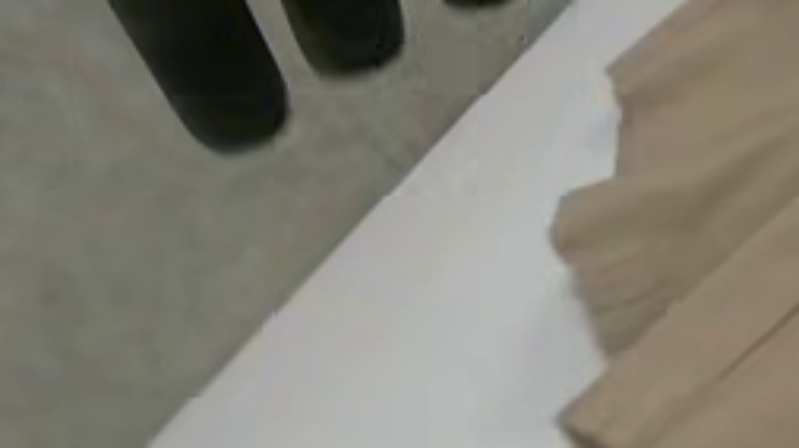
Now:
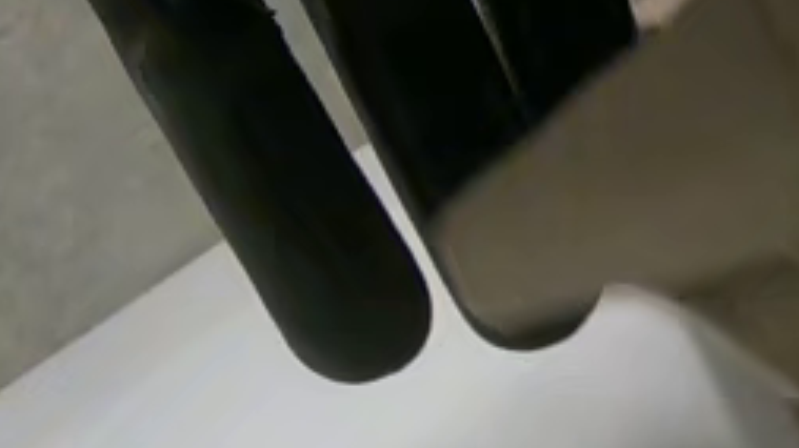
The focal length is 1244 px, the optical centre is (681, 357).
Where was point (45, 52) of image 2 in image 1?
[91, 237]
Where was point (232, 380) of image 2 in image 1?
out of view
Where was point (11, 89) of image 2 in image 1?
[72, 270]
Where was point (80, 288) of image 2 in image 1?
[150, 401]
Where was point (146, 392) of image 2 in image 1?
out of view
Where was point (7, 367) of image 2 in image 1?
out of view
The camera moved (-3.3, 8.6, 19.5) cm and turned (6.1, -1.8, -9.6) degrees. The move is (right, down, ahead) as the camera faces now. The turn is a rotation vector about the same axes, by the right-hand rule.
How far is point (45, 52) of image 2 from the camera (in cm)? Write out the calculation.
Match in image 1: (91, 237)
Lens distortion: small
Corrected for the turn = (91, 237) rotated by (-6.1, 1.8, 9.6) degrees = (159, 279)
Parallax in y = 279 - 52 = 227 px
Pixels from centre = 279 - 357 = -78 px
Depth = (focal length · move down - pixels from centre · move ahead) / parallax = (1244 · 8.6 - (-78) · 19.5) / 227 = (10698.4 - (-1521)) / 227 = 12219.4 / 227 = 53.8 cm
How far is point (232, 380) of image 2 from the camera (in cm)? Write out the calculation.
Match in image 1: out of view, so can't triangulate
Depth by eye ≈ 44.6 cm
